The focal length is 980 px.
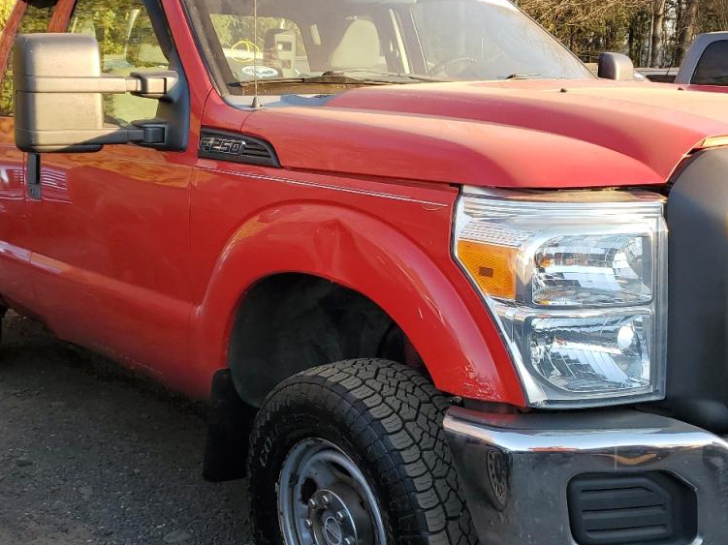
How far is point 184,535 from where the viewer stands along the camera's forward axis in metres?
3.46

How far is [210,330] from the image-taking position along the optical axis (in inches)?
119

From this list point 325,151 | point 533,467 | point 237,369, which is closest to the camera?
point 533,467

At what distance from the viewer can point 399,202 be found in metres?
2.30

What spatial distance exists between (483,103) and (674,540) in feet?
4.09

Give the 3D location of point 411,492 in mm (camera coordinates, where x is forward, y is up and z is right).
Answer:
(2217, -502, 109)

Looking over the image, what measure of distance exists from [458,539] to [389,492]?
192 mm

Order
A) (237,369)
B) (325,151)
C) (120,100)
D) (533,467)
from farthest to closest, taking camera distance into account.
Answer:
(120,100)
(237,369)
(325,151)
(533,467)

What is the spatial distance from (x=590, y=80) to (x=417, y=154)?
1520mm

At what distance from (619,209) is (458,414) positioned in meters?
0.56

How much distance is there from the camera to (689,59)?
27.6ft

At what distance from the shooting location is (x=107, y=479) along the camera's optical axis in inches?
157

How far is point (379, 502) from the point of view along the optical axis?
233 centimetres

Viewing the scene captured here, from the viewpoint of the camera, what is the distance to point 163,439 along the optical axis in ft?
14.5

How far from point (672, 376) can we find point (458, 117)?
3.08 feet

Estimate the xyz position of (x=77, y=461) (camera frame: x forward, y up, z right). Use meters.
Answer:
(4.18, -0.80, -1.20)

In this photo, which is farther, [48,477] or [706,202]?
[48,477]

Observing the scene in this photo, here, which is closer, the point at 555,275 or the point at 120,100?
the point at 555,275

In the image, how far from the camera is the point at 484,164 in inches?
82.9

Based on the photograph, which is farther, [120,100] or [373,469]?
[120,100]

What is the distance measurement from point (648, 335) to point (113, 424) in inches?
125

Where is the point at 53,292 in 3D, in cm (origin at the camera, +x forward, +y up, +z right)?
(402, -8, -125)

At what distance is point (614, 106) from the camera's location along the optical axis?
242cm
